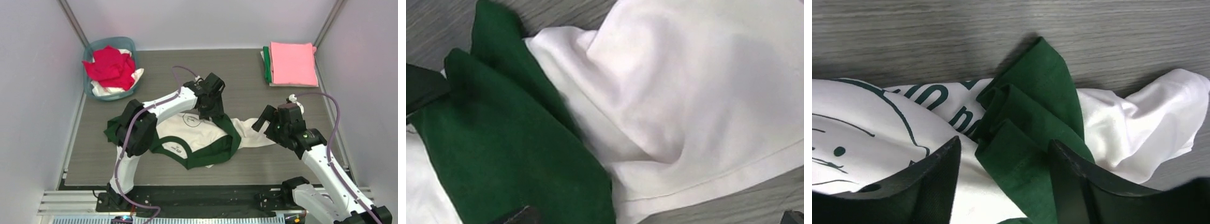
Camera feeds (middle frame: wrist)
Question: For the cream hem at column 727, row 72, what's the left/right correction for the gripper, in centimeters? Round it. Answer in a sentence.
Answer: The left/right displacement of the cream hem at column 727, row 72 relative to the tool tip is 4 centimeters right.

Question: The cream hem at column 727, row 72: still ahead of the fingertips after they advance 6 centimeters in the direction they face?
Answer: yes

